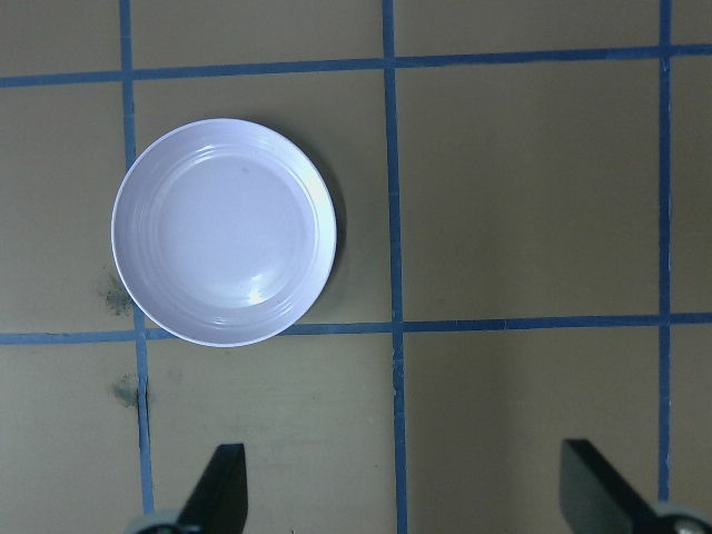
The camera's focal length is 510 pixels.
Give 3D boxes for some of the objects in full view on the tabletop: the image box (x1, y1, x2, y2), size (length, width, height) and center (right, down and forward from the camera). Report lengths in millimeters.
- white plate: [111, 119, 336, 346]; [195, 193, 24]; [-118, -31, 468] mm

